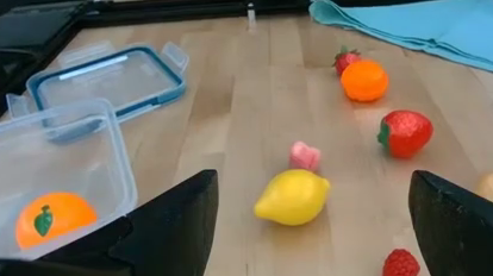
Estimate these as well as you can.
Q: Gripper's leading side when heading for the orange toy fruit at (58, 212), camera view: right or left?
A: left
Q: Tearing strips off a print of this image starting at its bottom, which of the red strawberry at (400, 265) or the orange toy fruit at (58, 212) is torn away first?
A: the red strawberry
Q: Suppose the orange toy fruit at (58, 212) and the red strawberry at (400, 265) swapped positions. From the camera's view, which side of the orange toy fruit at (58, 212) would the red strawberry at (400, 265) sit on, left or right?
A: left
